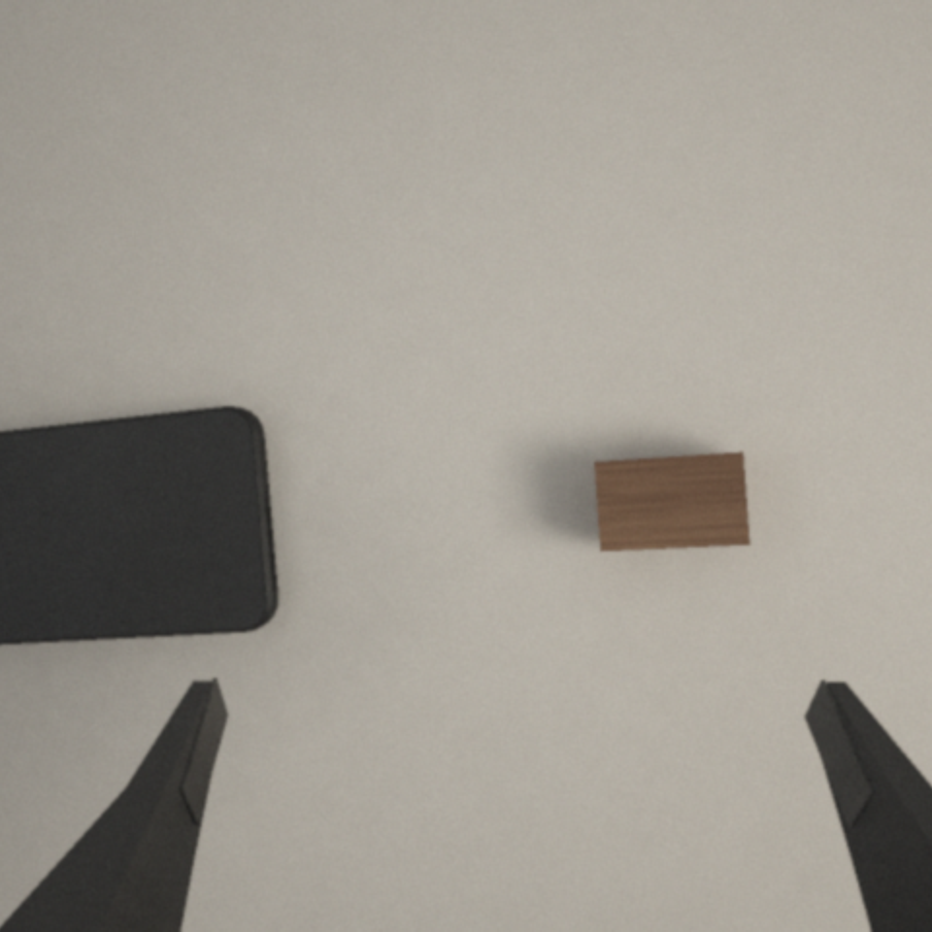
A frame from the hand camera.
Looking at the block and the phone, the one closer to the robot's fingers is the block.
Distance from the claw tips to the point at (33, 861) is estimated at 25 cm.
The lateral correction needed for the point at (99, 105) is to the left.
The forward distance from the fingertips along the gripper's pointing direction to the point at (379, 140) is 19 cm.
